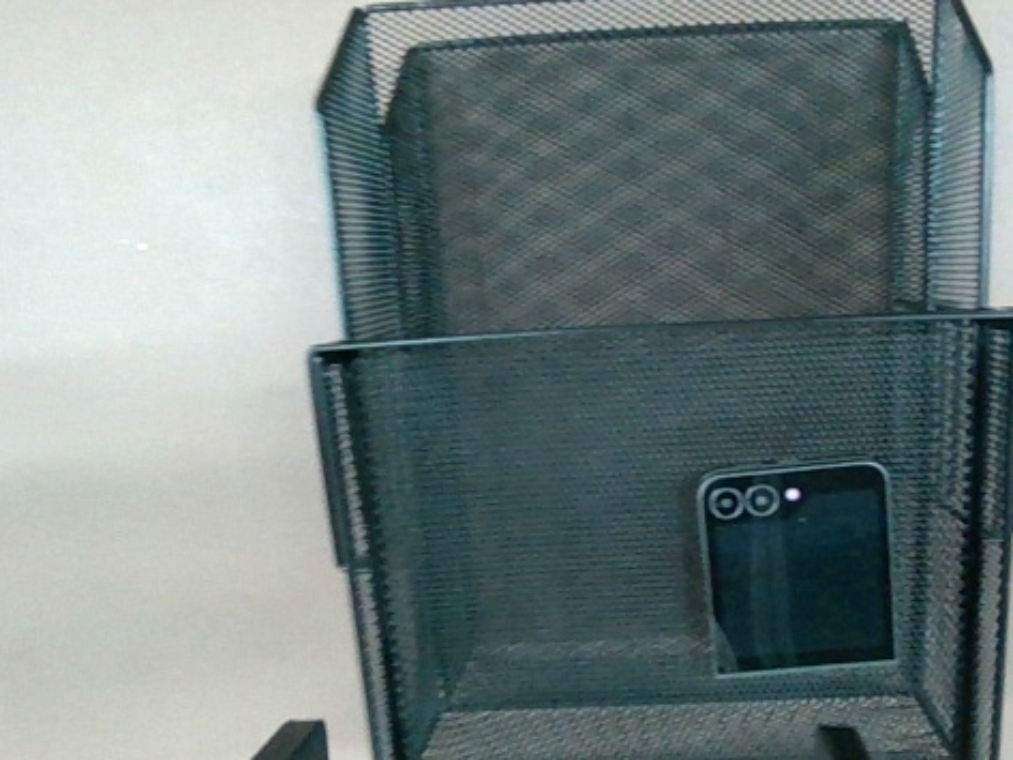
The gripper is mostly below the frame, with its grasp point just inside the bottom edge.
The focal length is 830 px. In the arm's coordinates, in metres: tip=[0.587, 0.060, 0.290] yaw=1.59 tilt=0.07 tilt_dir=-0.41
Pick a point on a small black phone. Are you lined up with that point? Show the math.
Small black phone: pixel (795, 536)
Where the gripper would land: (623, 457)
Error right in the picture ≈ 0.069 m
Error up in the picture ≈ -0.003 m
Picture right, in the arm's axes = (cos(yaw), sin(yaw)) = (cos(1.59), sin(1.59)) = (-0.019, 1.000)
Picture up, in the arm's axes = (-sin(yaw), cos(yaw)) = (-1.000, -0.019)
Move = error right · picture right + error up · picture up = 0.069 · (-0.019, 1.000) + (-0.003) · (-1.000, -0.019) = (0.002, 0.069) m
New position = tip + move = (0.587, 0.060) + (0.002, 0.069) = (0.589, 0.129) m
Length of the move = √(0.002² + 0.069²) = 0.069 m
Lined up (within 0.02 m)? 0.069 ≥ 0.02, so no
